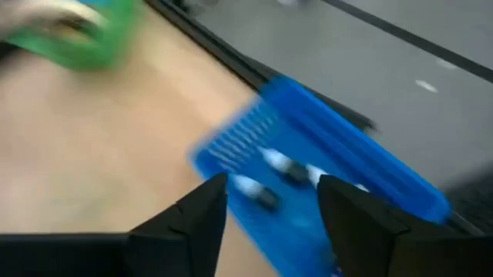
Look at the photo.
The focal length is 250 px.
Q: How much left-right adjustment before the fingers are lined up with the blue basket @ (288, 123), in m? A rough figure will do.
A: right: 0.03 meters
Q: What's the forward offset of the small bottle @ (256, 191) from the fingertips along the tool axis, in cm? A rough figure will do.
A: around 9 centimeters
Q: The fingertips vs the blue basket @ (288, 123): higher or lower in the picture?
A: lower
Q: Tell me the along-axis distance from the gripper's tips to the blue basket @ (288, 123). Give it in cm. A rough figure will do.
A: around 14 centimeters
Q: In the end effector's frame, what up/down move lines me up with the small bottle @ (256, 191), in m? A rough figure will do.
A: down: 0.06 meters
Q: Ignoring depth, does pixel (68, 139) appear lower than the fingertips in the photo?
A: no
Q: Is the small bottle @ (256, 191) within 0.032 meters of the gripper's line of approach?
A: no
